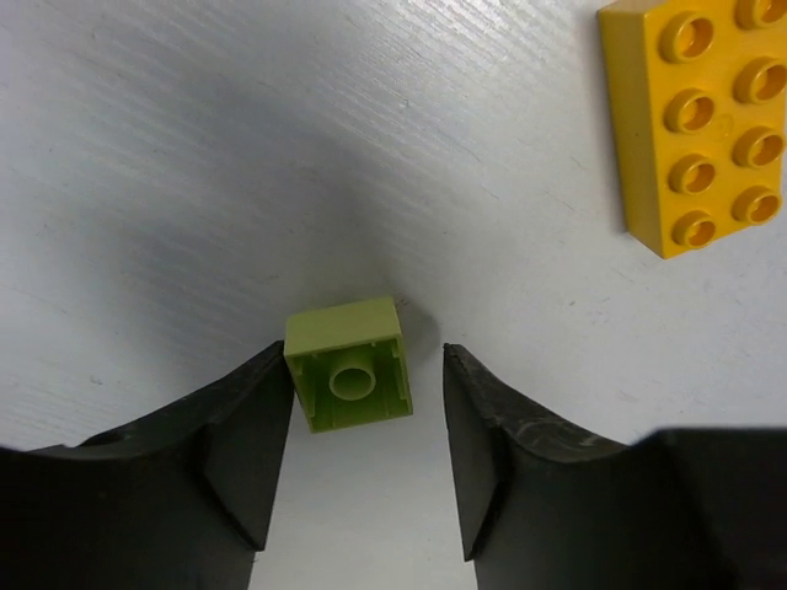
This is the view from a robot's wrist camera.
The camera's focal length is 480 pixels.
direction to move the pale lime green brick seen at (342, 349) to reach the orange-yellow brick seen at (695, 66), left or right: right
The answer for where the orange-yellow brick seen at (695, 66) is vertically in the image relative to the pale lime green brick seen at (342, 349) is up.
